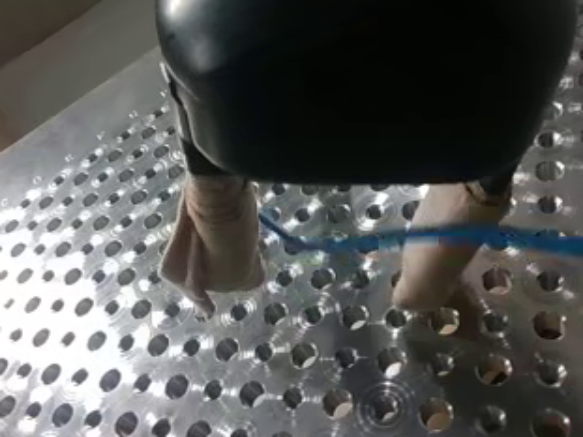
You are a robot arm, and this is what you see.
(1) How far does point column 312, row 419 lie from the point of view of this shot? In inches, please. No need to be exact.
Solution: Around 6 inches.
(2) How far does point column 107, row 119 lie from the point of view of this shot? In inches, please. No need to be exact.
Solution: Around 12 inches.
(3) How far does point column 44, row 160 lie from the point of view of this shot? In inches, please. No need to be exact.
Solution: Around 12 inches.
(4) How far does point column 400, row 205 lie from the point of view of this shot? In inches, please. No need to be exact.
Solution: Around 8 inches.
(5) How far does point column 313, row 194 lie from the point of view of this shot? In inches, please. No need to be exact.
Solution: Around 9 inches.
(6) How far does point column 522, row 364 lie from the point of view of this shot? In inches, please. No need to be exact.
Solution: Around 6 inches.
(7) How far does point column 387, row 282 lie from the point of view of this shot? In inches, please. No need to be exact.
Solution: Around 7 inches.
